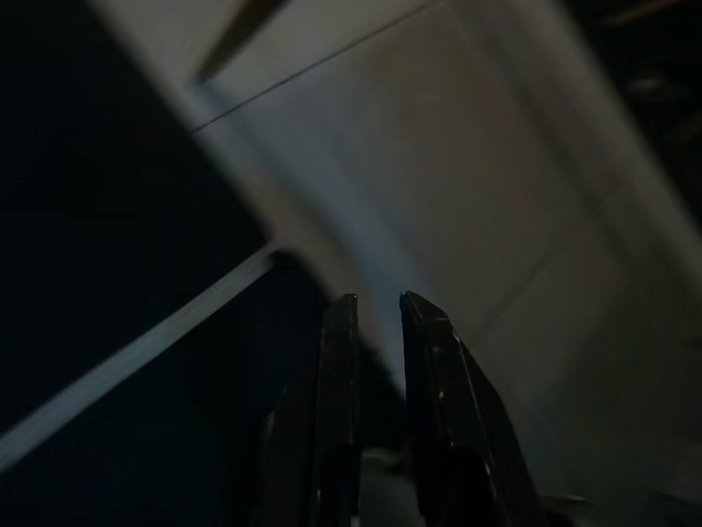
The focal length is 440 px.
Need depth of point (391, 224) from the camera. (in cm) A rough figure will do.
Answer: roughly 89 cm
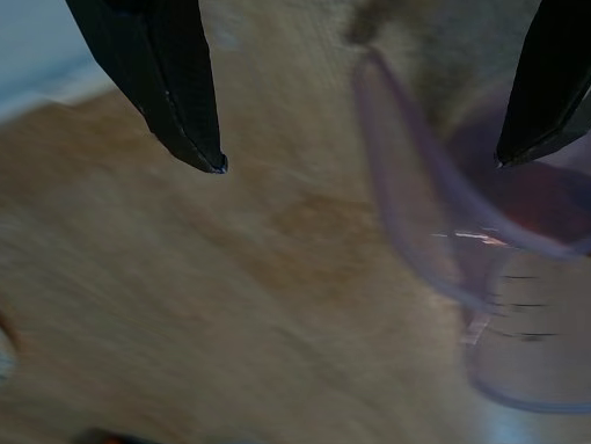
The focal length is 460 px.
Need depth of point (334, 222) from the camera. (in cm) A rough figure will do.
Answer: roughly 25 cm
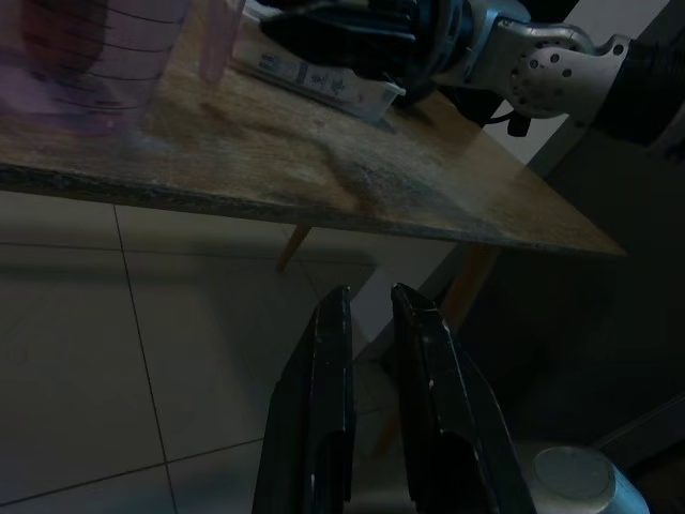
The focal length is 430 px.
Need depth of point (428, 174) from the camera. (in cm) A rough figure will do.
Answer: roughly 49 cm
